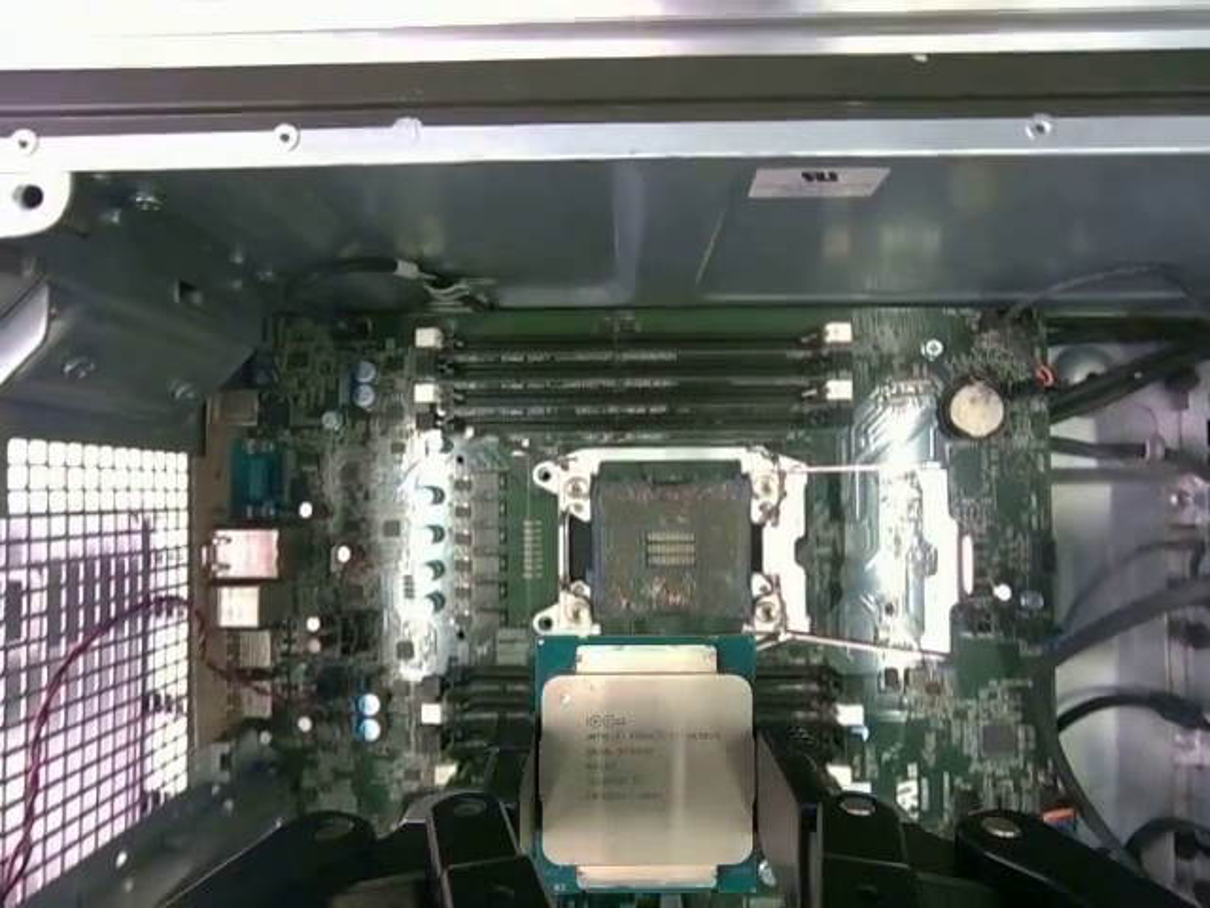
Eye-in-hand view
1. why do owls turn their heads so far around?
their eyes are fixed in place, so they have to turn their heads to look around.
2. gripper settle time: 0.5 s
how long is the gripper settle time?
0.5 s
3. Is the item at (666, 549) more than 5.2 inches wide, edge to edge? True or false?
False
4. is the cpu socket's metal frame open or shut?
it's open, with the frame swung away to the right.
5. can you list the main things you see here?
there's a green circuit board in a case, a processor held by a black gripper, a cpu socket, memory slots, a round coin battery and some cables.
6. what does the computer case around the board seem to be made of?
metal
